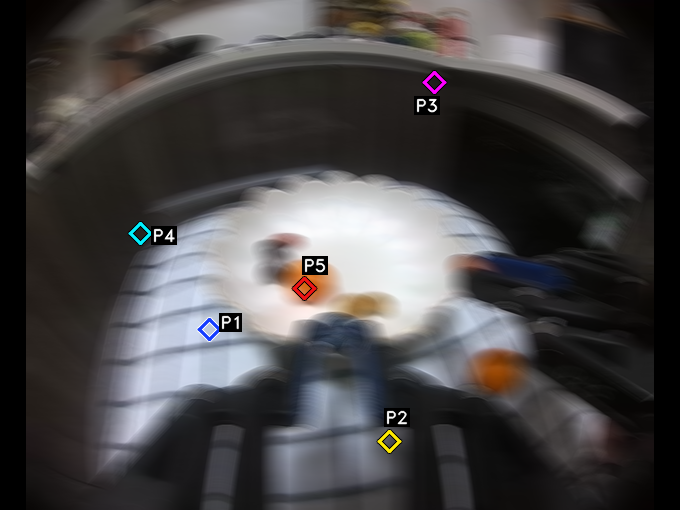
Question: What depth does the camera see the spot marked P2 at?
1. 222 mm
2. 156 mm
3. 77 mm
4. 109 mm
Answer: 2.

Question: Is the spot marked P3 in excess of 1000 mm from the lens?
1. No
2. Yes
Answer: 1.

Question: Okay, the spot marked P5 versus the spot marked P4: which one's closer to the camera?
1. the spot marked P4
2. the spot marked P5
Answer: 2.

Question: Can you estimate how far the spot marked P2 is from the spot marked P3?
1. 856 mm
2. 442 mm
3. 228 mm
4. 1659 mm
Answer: 1.

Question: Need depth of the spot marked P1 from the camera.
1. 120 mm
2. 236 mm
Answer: 2.

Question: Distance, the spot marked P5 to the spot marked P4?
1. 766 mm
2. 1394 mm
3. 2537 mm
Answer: 1.

